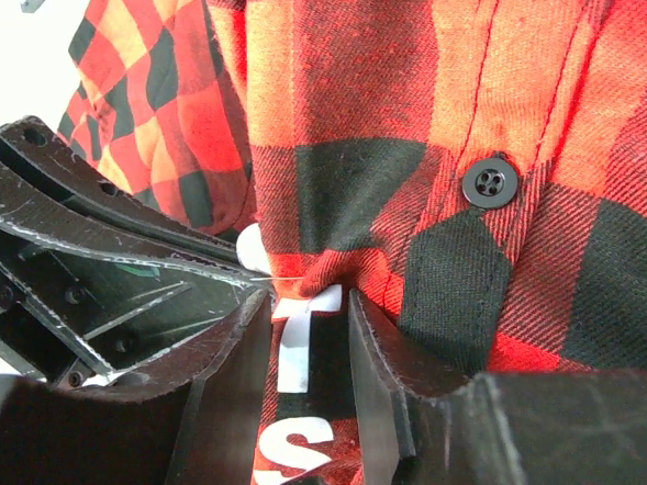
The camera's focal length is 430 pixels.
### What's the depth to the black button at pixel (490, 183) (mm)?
Approx. 104 millimetres.

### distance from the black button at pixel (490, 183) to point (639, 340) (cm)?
Approx. 4.5 centimetres.

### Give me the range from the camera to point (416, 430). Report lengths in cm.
Approx. 4.9 centimetres.

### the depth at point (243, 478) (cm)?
Approx. 10.4 centimetres.

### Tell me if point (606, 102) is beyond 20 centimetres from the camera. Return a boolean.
False

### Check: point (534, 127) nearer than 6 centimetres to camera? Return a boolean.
False

